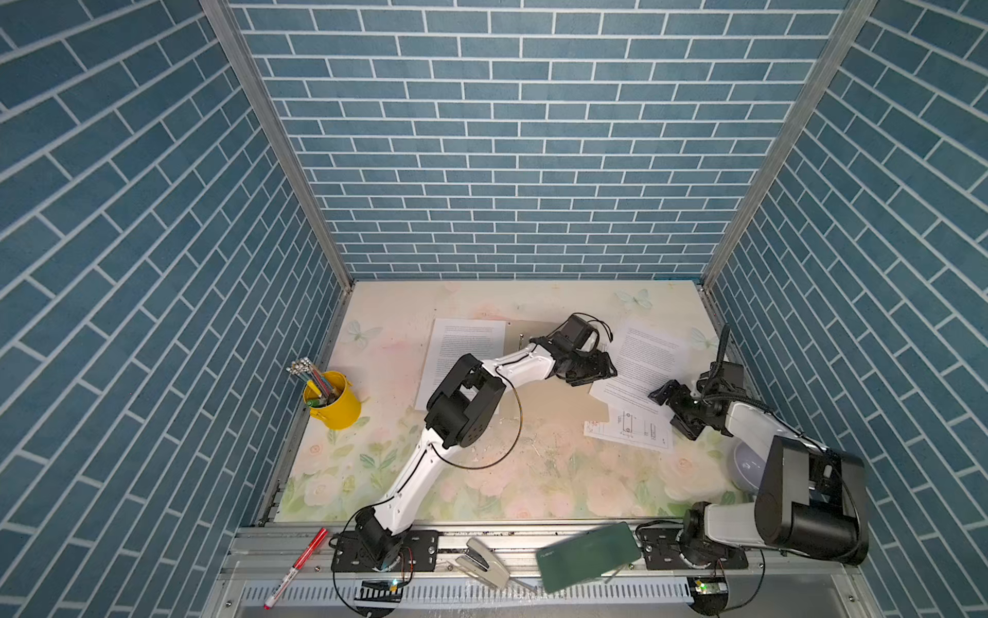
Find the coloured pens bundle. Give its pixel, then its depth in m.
(304, 367), 0.828 m
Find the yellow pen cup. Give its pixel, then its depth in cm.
(330, 397), 83.9 cm
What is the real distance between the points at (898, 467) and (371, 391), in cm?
109.0
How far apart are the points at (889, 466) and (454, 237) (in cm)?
108.7
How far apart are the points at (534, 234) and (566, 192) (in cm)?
16.5
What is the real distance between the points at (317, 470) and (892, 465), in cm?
112.7
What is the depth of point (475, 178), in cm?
100.4
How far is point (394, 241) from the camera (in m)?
1.156
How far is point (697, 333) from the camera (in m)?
1.122
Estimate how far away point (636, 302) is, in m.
1.193
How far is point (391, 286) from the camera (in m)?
1.247
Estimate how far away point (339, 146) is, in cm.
93.3
